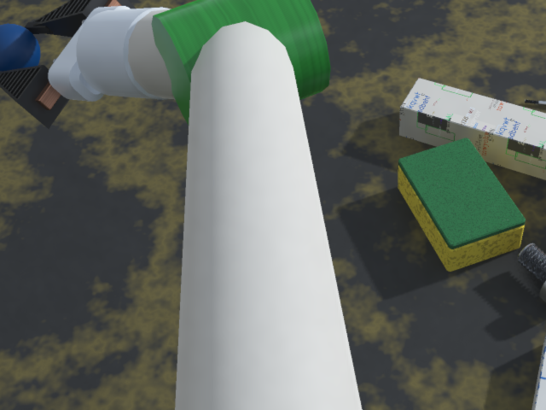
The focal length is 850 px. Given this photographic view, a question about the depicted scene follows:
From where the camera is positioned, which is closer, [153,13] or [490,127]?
[153,13]

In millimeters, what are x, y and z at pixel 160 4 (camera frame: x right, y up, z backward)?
(-126, 225, -966)

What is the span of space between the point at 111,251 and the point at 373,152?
253 millimetres

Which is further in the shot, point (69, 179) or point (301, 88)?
point (69, 179)

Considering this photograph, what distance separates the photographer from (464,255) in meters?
0.680

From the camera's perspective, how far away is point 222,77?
373 millimetres

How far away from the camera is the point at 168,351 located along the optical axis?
670mm

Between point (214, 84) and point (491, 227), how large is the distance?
36.6 centimetres

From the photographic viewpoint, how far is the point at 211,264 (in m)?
0.262

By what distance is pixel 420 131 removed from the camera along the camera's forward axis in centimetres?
77.9

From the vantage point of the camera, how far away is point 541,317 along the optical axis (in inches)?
25.85

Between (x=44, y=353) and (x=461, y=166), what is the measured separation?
0.373 metres

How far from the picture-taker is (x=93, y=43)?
1.698 ft

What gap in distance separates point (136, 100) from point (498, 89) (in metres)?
0.360

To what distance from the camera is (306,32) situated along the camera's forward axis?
0.431 metres

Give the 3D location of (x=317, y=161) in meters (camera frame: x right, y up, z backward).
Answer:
(0.041, 0.040, -0.786)

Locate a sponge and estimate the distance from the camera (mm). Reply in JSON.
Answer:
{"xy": [460, 204], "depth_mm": 690}

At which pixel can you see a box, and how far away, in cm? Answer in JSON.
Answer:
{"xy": [508, 134], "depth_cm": 73.5}
